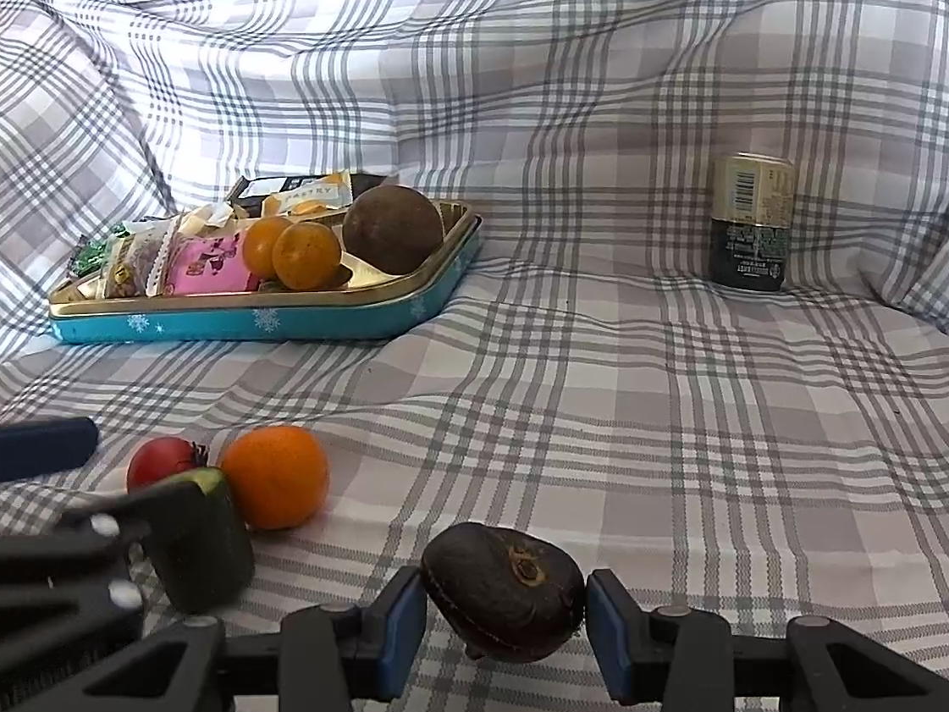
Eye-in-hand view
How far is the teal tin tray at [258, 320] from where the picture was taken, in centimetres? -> 34cm
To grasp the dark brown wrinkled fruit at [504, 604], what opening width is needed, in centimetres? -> 3cm
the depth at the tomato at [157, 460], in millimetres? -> 215mm
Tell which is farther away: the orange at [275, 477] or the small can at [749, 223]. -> the small can
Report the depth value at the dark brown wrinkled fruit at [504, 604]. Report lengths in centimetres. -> 13cm
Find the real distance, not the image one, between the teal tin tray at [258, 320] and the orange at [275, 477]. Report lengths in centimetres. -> 16cm
